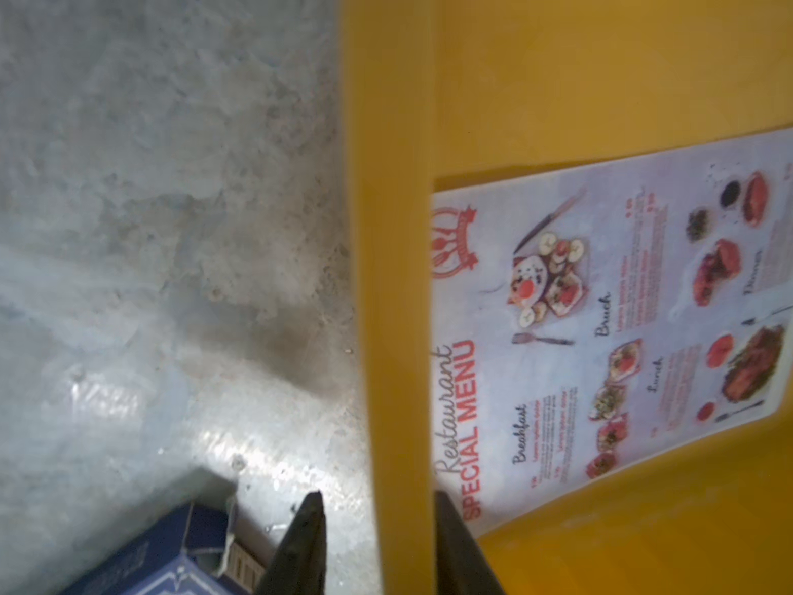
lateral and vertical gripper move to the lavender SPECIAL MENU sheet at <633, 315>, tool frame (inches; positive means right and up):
(4.3, 0.8)
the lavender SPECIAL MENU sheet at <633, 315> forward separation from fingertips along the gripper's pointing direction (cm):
6.5
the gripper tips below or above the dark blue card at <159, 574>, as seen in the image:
above
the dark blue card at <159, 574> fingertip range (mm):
71
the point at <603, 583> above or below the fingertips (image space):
below
